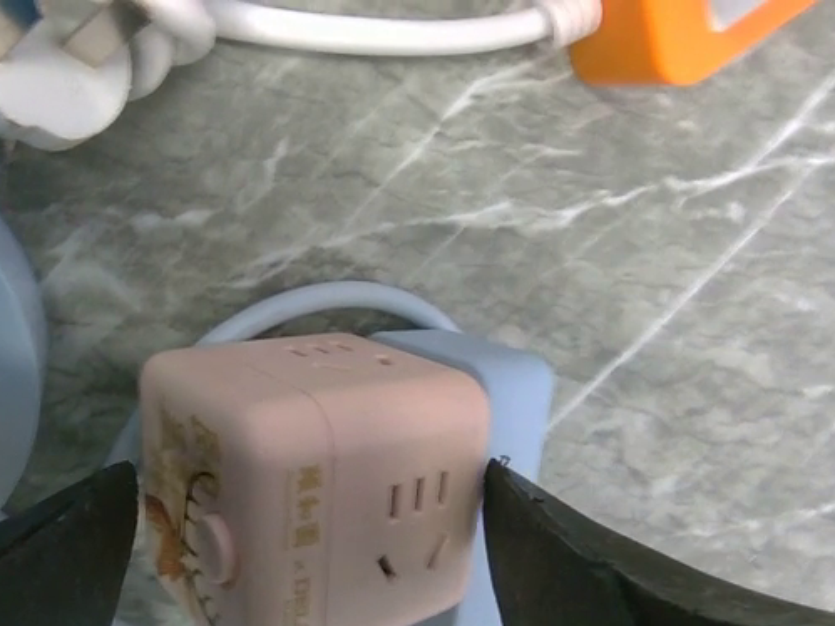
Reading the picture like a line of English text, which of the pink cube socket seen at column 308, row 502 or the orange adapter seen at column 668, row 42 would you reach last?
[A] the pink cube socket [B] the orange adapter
B
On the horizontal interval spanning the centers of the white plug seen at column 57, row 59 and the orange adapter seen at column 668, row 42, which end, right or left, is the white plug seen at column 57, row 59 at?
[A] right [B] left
B
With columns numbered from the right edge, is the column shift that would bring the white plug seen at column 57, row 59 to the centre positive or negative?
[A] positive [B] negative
B
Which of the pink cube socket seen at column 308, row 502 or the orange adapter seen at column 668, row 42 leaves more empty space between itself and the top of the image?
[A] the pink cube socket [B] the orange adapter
A
